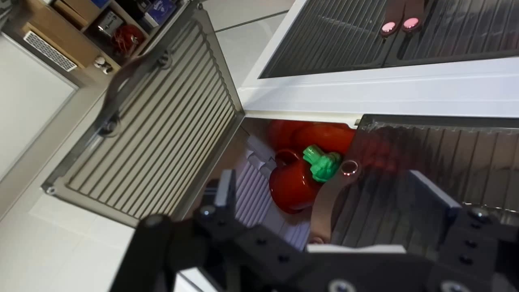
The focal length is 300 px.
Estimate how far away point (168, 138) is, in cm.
32.2
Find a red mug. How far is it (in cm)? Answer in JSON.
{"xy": [293, 186], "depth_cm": 50.0}
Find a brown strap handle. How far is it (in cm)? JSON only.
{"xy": [324, 208], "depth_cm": 25.6}
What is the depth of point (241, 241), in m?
0.091
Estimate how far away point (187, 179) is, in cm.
38.8
